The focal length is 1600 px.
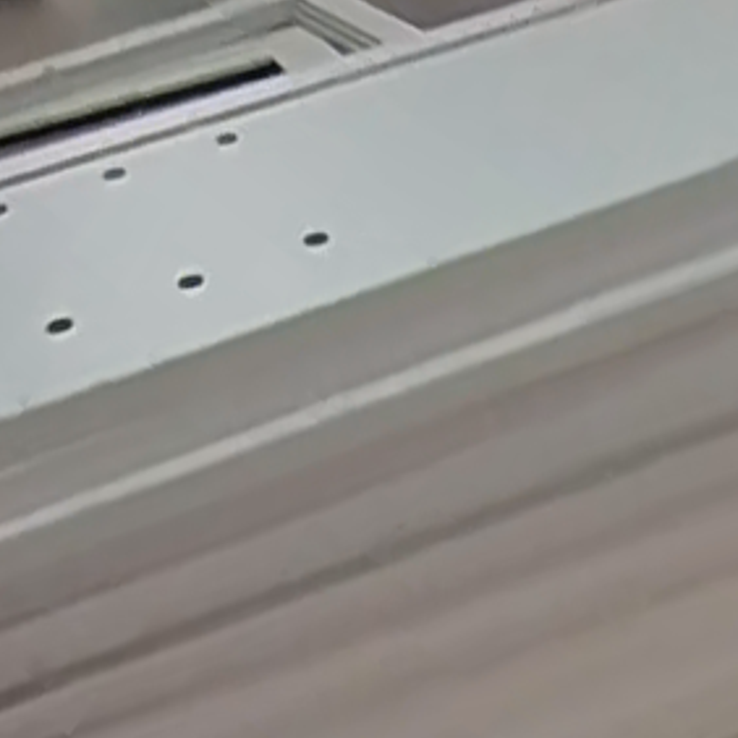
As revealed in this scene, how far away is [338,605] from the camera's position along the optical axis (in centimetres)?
41.8

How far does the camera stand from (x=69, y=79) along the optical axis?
102.4cm

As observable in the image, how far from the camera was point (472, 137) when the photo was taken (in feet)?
1.55

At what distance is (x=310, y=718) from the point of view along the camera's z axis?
1.441 ft

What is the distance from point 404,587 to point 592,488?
59mm

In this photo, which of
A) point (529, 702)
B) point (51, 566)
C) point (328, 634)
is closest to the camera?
point (51, 566)

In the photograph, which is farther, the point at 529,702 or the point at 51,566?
the point at 529,702

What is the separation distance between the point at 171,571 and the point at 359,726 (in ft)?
0.31

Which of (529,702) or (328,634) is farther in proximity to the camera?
(529,702)

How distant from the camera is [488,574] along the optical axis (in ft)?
1.43

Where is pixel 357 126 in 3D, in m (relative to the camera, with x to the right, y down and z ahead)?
(-0.003, -0.069, 0.454)

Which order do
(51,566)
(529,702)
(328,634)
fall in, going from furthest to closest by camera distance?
(529,702) → (328,634) → (51,566)

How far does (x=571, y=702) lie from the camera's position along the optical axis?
48.1cm

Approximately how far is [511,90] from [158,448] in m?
0.17

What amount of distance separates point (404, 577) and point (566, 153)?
0.14 meters

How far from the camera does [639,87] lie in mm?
479

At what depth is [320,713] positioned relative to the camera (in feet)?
1.45

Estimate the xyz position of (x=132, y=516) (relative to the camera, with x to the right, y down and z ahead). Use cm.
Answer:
(-5.3, 3.3, 36.5)

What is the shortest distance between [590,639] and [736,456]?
0.225ft

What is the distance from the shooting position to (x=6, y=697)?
15.24 inches

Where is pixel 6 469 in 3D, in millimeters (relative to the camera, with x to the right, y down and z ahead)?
(-76, 21, 342)

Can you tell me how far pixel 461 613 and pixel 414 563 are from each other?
0.092 feet
